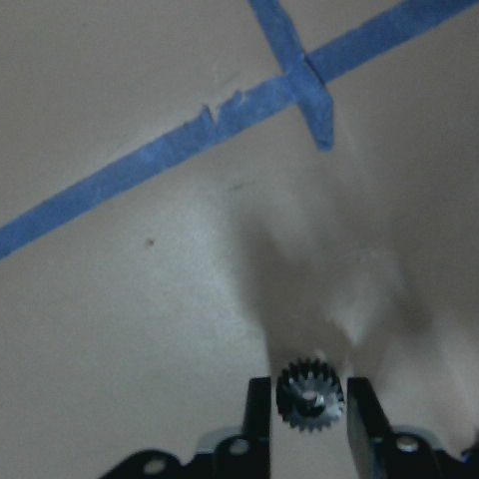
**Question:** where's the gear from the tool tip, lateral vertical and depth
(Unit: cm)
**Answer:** left 0 / up 1 / back 1

